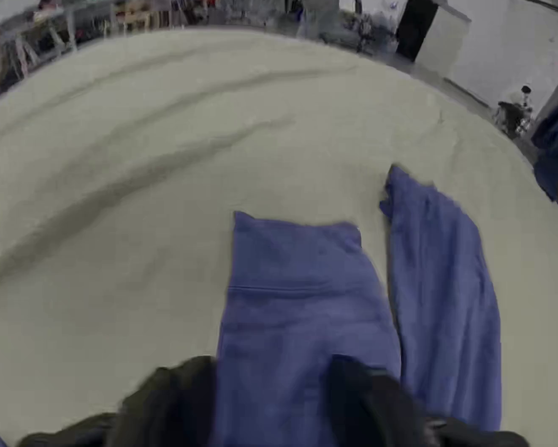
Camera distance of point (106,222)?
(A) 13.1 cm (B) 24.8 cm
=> A
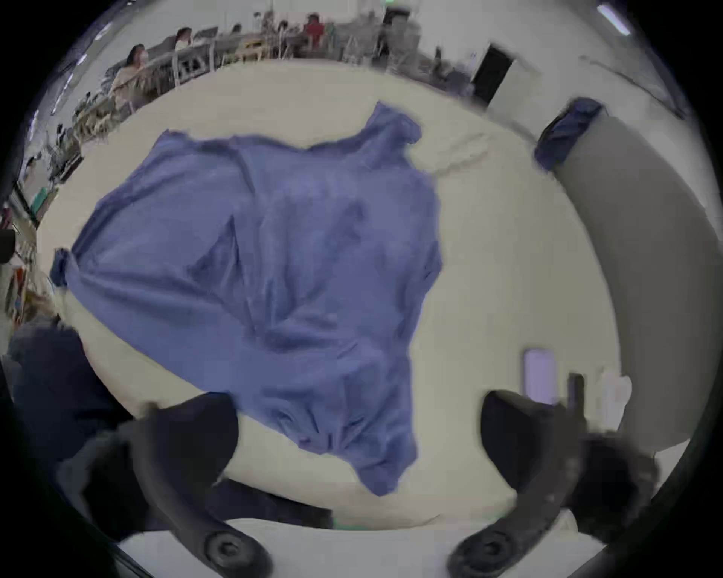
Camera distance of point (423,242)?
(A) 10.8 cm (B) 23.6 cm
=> B
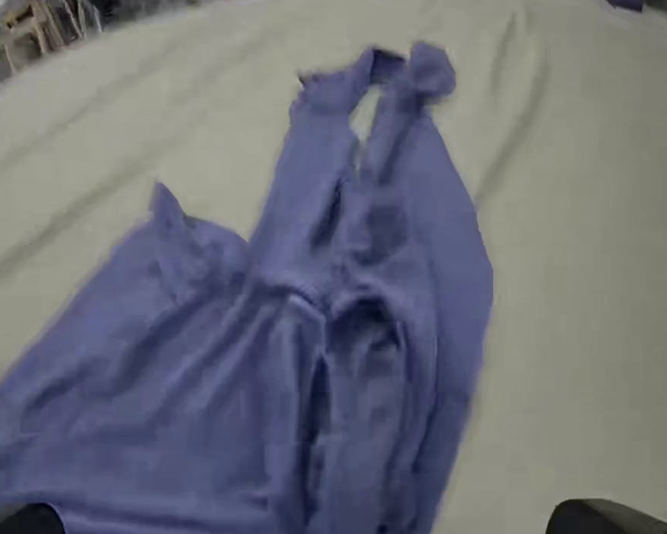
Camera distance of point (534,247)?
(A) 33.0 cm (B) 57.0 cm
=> A
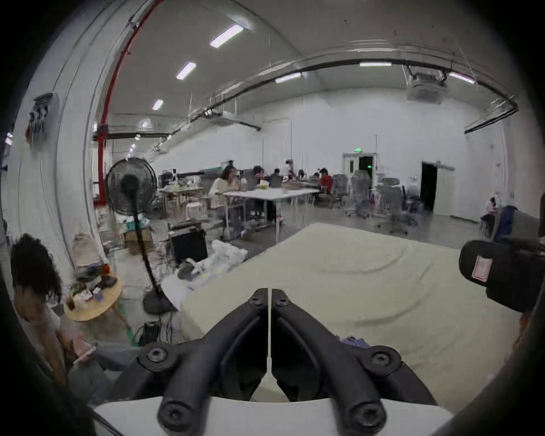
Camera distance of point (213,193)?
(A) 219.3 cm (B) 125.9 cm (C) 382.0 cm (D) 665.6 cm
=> A
